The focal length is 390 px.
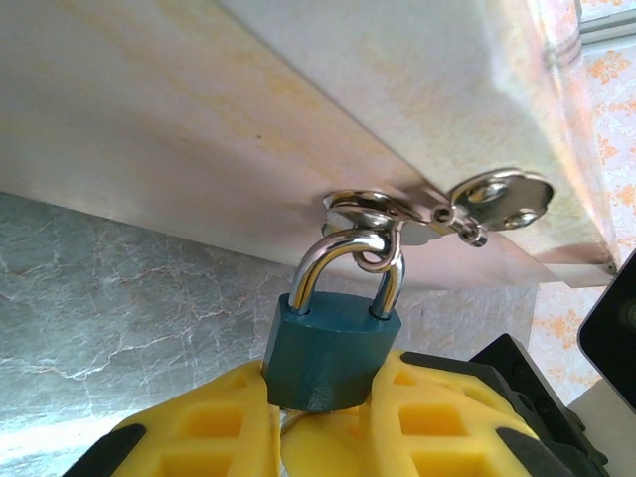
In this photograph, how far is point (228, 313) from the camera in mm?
168

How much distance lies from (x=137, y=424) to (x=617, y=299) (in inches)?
5.15

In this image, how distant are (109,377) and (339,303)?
9.8 cm

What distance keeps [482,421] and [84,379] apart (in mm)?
123

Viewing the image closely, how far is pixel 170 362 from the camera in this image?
151 millimetres

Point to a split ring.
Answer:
(390, 260)

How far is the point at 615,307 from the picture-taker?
11.6 cm

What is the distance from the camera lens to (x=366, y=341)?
3.07 inches

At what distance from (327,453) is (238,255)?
3.77 inches

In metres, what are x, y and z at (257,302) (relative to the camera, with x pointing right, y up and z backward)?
(-0.025, -0.029, -0.180)

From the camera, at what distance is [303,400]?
0.268 feet

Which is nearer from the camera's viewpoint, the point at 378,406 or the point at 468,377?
the point at 378,406

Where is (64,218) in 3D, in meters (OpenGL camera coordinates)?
(-0.077, 0.007, -0.119)

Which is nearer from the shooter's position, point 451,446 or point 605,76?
point 451,446

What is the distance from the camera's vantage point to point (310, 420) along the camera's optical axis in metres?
0.094

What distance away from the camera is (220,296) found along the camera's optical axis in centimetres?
16.5

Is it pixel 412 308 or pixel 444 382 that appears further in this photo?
pixel 412 308

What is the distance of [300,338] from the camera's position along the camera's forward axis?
7.5 centimetres
